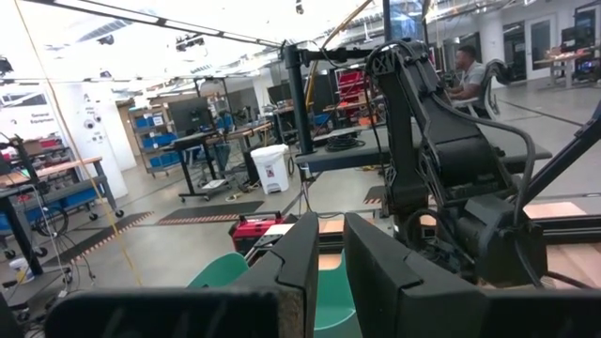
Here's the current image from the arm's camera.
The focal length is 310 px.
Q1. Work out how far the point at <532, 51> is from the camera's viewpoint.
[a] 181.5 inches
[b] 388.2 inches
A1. a

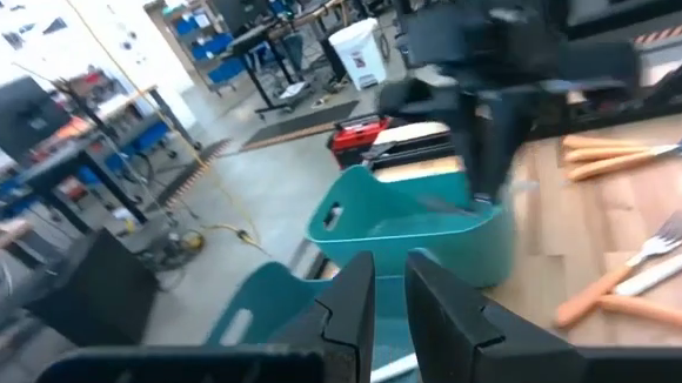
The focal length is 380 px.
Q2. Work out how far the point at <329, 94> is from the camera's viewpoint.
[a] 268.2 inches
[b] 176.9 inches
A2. b

